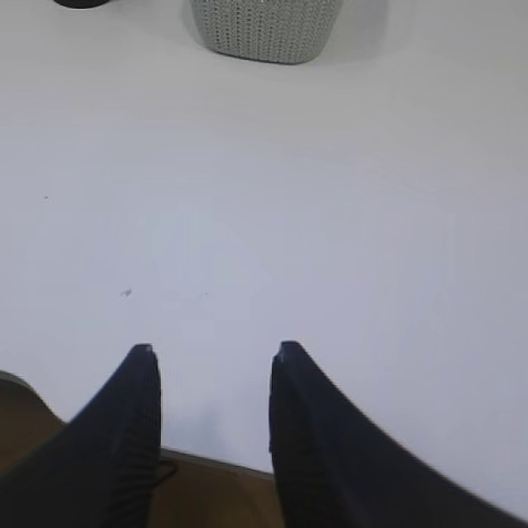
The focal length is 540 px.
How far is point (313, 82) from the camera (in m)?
0.523
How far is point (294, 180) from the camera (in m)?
0.448
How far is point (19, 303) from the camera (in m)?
0.381
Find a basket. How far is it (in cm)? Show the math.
Position in the image: (270, 27)
Edges: (198, 32), (331, 32)
Size in the image = 331 - 198 = 133 px
Physical size ~ 12.9 cm
Depth = focal length * physical size / size in the image = 540 * 12.9 / 133 = 52.4 cm
